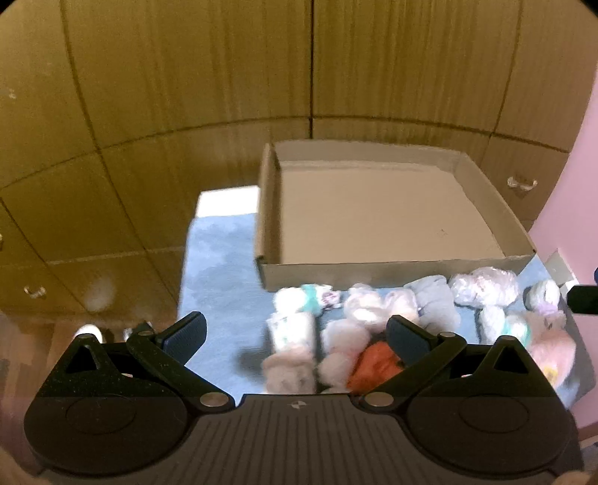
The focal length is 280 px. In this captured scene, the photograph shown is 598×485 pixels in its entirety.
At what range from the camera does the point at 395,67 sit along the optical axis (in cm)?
28.1

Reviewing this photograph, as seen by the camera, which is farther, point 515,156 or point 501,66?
point 515,156

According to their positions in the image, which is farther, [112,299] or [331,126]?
[112,299]

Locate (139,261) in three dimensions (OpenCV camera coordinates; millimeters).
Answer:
(-340, 23, 521)

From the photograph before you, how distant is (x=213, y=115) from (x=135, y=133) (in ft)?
0.403

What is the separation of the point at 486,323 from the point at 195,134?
42.6 centimetres

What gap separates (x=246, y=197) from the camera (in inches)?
15.11

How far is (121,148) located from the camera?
0.336m

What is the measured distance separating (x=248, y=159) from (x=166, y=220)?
0.193 m

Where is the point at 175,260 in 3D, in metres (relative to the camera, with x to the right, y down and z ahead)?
(-0.256, 0.020, 0.532)

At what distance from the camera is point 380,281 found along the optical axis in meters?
0.257

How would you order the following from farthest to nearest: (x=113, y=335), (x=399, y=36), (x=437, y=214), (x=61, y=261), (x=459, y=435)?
(x=113, y=335)
(x=61, y=261)
(x=437, y=214)
(x=399, y=36)
(x=459, y=435)

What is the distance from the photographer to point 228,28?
24.5 centimetres

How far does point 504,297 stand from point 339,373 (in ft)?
0.619

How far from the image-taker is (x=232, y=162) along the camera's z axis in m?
0.393

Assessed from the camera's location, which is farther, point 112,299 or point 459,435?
point 112,299

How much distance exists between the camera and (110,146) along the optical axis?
33.0 cm

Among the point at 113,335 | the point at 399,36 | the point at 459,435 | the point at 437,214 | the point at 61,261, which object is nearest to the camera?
the point at 459,435

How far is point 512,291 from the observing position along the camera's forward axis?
0.737ft

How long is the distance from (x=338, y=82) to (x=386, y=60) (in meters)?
0.071

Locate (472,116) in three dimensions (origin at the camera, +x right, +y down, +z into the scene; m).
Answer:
(0.268, -0.210, 0.332)

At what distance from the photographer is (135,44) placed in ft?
0.736

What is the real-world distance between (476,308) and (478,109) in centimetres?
30.4
